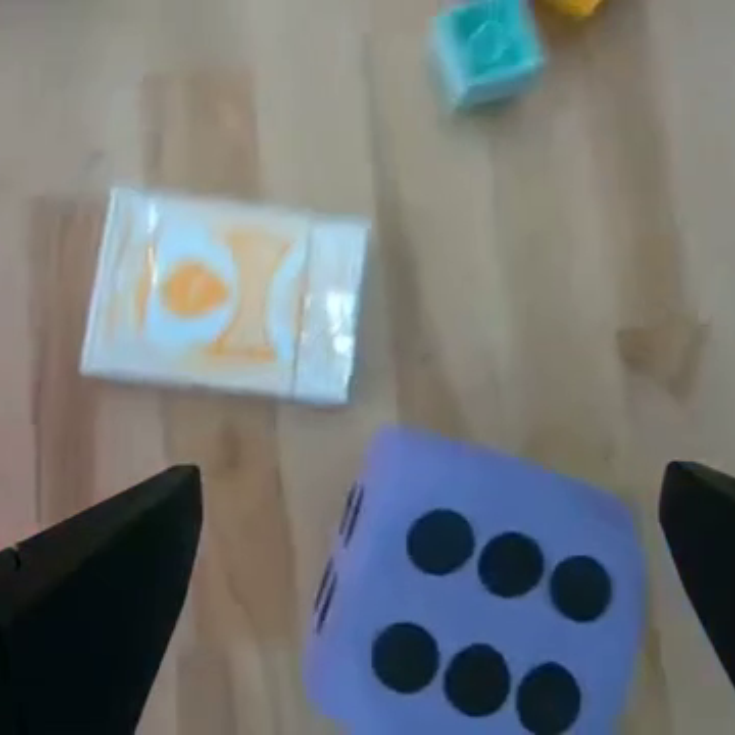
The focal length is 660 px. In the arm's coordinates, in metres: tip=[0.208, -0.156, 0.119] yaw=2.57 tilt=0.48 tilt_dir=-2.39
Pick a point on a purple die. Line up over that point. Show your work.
Purple die: pixel (484, 595)
Spot straight below the gripper: (385, 476)
Error right in the image ≈ 0.023 m
Error up in the image ≈ -0.029 m
Image right, in the arm's axes = (cos(yaw), sin(yaw)) = (cos(2.57), sin(2.57)) = (-0.841, 0.541)
Image up, in the arm's axes = (-sin(yaw), cos(yaw)) = (-0.541, -0.841)
Move = error right · image right + error up · image up = 0.023 · (-0.841, 0.541) + (-0.029) · (-0.541, -0.841) = (-0.004, 0.037) m
Target = tip + move = (0.208, -0.156) + (-0.004, 0.037) = (0.204, -0.119) m
Length of the move = √((-0.004)² + 0.037²) = 0.037 m
Already lined up (within 0.02 m)? 0.037 ≥ 0.02, so no
